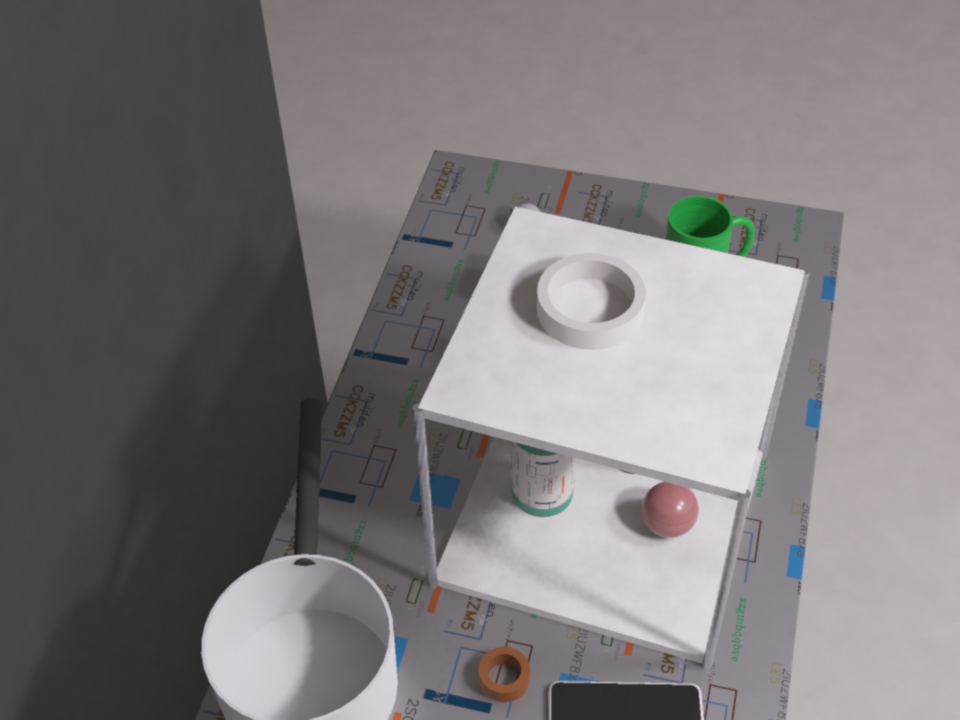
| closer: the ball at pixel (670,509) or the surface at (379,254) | ball at pixel (670,509) |
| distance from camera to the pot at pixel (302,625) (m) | 1.3 |
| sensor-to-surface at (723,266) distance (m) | 1.2 |
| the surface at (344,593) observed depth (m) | 1.3 |
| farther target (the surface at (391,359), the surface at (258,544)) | surface at (258,544) |
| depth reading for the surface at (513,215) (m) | 1.3 |
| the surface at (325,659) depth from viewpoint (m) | 1.3 |
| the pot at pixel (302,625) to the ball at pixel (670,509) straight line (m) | 0.4 |
